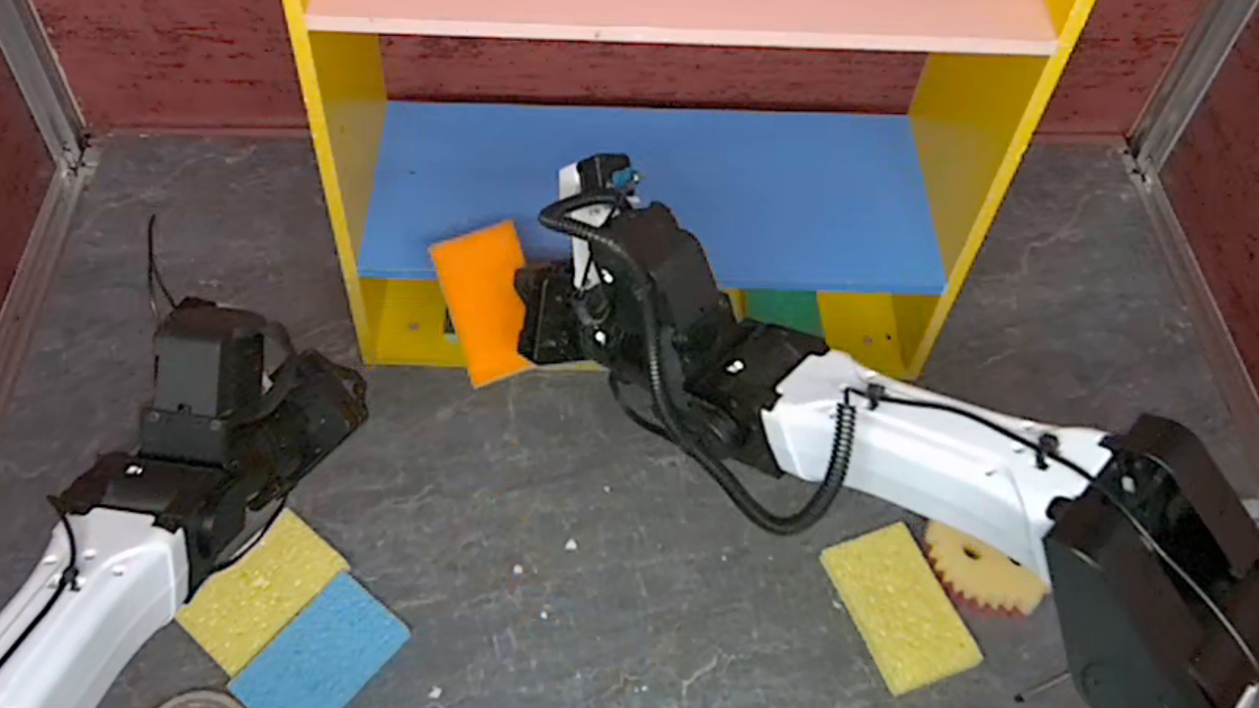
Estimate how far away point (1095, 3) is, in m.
0.709
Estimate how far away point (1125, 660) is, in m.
0.503
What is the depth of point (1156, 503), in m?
0.550
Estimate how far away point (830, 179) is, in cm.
100.6
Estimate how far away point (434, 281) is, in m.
0.881
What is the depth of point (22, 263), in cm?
118.8
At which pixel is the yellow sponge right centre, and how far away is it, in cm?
(887, 588), 90.3 cm
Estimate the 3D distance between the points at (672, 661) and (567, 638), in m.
0.083
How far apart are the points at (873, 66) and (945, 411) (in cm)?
70.2
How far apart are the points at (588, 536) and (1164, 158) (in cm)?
80.3
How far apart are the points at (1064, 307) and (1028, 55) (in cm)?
43.0
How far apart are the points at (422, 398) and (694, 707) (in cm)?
35.7
